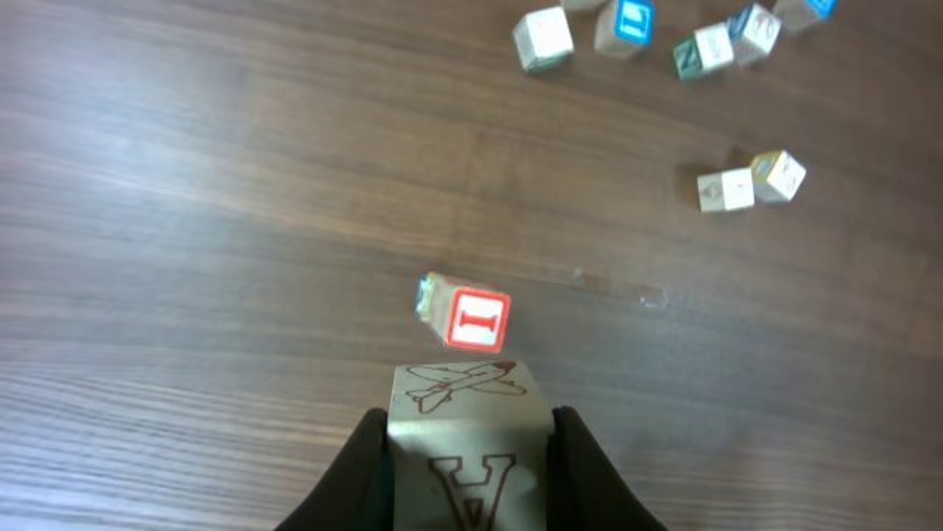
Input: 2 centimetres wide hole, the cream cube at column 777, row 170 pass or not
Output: No
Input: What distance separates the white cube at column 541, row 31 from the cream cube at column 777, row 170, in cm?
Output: 22.4
